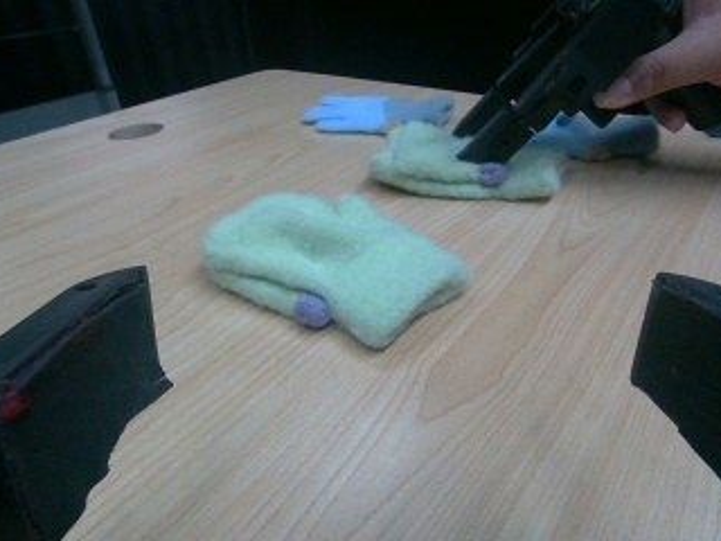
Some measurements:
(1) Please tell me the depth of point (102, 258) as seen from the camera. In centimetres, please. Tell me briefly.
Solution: Looking through the camera, point (102, 258) is about 25.8 centimeters away.
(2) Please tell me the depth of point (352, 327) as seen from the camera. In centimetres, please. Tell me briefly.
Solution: Looking through the camera, point (352, 327) is about 19.2 centimeters away.
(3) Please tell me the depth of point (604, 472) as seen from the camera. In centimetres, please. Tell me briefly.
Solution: Looking through the camera, point (604, 472) is about 14.4 centimeters away.
